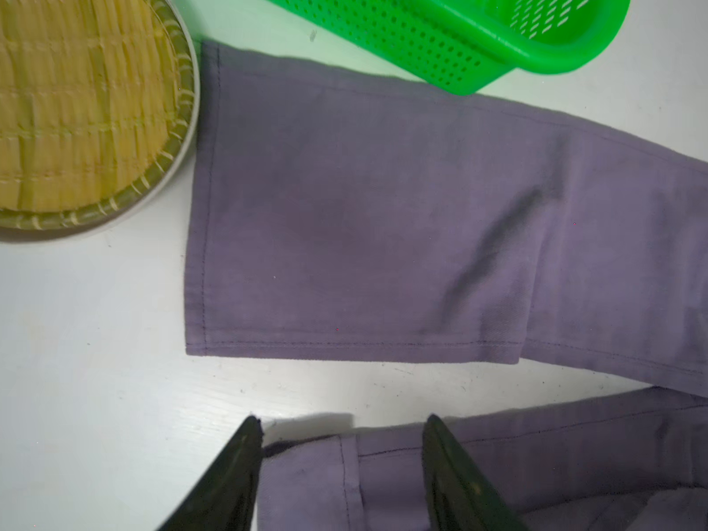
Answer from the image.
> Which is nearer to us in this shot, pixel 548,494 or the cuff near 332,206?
It looks like the cuff near 332,206 is nearer.
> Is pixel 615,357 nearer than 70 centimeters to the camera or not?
yes
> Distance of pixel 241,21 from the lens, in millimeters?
226 millimeters or so.
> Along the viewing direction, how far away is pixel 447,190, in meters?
That's 0.261 meters.
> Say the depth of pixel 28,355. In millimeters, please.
I'd say 187 millimeters.
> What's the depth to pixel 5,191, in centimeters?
About 17.0 centimeters from the camera.
